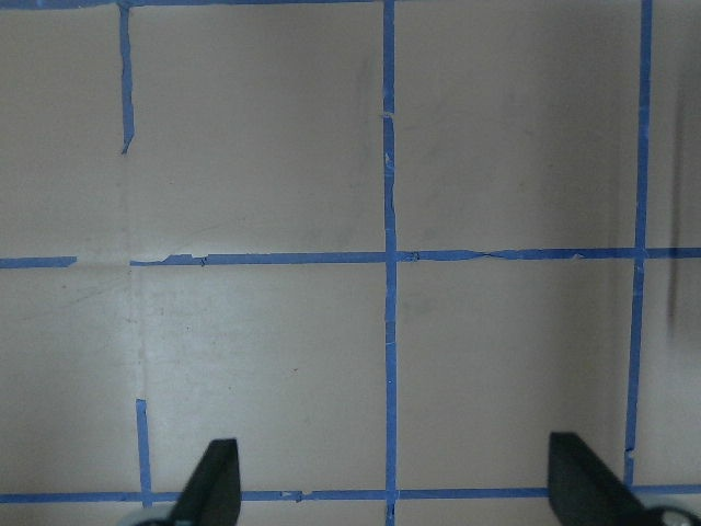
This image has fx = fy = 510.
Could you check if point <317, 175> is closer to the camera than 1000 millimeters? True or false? true
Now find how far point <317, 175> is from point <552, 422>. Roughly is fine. 334 millimeters
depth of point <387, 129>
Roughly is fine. 476 millimeters
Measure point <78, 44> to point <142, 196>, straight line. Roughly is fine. 150 millimeters
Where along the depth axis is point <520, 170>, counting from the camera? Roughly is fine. 479 millimeters
